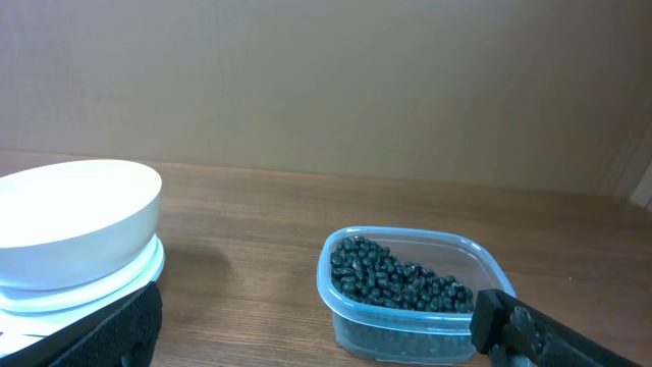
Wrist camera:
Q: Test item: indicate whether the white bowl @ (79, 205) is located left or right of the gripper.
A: left
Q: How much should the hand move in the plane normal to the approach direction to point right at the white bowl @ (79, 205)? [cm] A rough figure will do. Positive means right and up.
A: [-28, -11]
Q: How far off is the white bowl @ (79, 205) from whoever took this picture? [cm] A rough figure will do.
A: 37
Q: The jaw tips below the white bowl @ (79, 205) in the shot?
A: yes
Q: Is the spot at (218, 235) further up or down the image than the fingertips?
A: up
